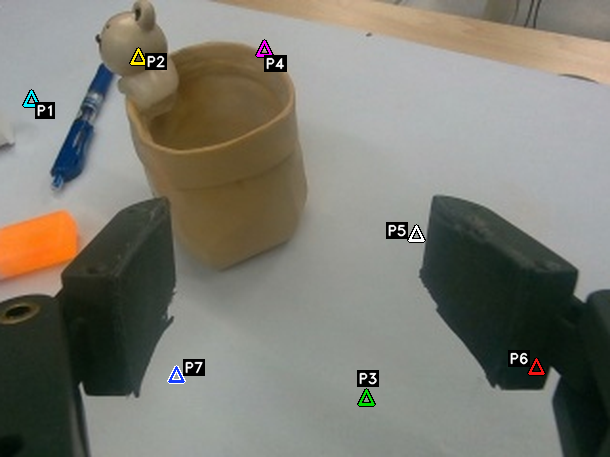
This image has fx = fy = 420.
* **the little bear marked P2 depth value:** 0.154 meters
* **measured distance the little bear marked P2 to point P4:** 0.200 meters
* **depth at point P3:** 0.162 meters
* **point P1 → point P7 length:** 0.264 meters
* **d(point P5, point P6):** 0.135 meters
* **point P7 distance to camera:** 0.168 meters
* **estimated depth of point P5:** 0.212 meters
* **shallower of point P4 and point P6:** point P6
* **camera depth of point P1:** 0.303 meters
